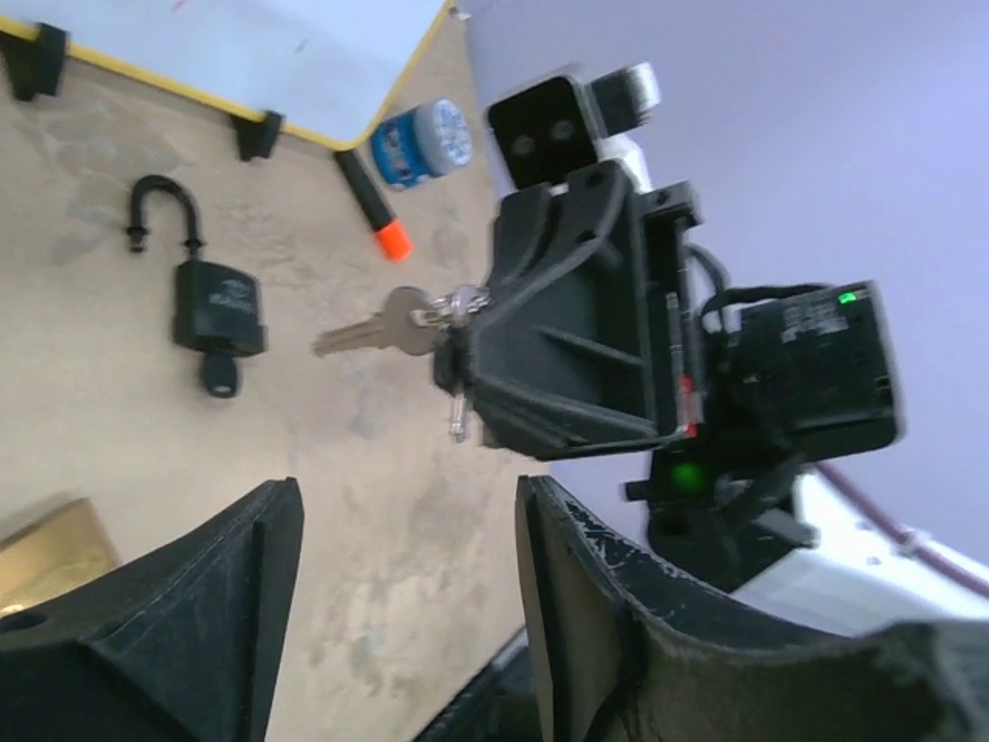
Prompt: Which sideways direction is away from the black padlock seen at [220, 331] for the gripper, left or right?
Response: right

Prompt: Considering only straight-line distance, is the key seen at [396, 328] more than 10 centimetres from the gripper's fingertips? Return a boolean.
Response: False

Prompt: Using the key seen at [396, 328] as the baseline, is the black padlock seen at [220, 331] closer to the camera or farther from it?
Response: farther

